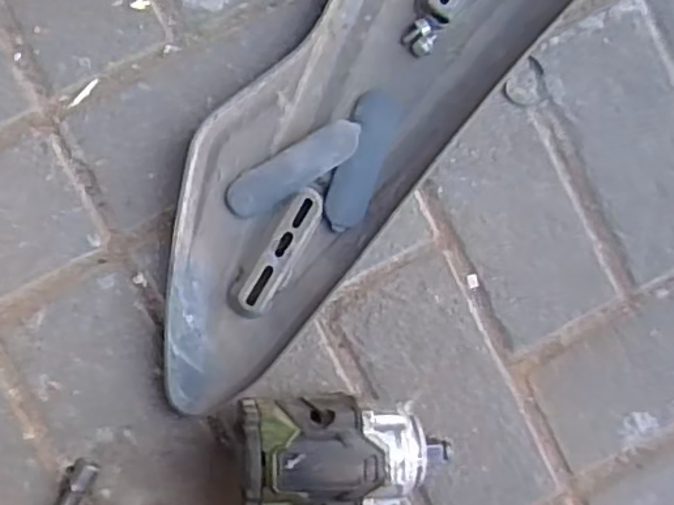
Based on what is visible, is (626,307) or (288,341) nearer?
(288,341)

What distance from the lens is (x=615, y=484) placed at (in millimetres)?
563

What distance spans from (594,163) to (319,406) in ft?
0.840

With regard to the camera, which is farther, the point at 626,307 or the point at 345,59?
the point at 626,307

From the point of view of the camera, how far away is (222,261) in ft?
1.587

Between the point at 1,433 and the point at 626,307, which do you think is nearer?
the point at 1,433

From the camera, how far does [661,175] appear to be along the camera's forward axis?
1.820 feet

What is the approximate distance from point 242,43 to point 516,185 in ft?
0.677

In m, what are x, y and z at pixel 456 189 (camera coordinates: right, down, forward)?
(0.078, -0.042, 0.529)

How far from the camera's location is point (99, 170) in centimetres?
47.3

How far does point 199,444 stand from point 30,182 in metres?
0.203

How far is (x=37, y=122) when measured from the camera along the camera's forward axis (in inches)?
18.18

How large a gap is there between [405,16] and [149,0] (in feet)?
0.546

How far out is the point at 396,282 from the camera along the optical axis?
520mm

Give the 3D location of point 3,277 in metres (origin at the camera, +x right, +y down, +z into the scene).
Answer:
(-0.212, 0.016, 0.458)

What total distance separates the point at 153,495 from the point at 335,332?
0.160 metres

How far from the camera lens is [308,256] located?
19.50 inches

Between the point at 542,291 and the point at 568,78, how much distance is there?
0.474ft

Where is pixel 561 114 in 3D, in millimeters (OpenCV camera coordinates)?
(149, -94, 542)

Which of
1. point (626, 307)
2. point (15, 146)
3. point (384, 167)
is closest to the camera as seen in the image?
point (15, 146)

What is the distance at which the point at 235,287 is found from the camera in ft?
1.595

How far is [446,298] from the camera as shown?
0.528 meters

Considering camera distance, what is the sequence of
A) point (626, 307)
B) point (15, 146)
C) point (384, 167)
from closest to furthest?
point (15, 146) < point (384, 167) < point (626, 307)
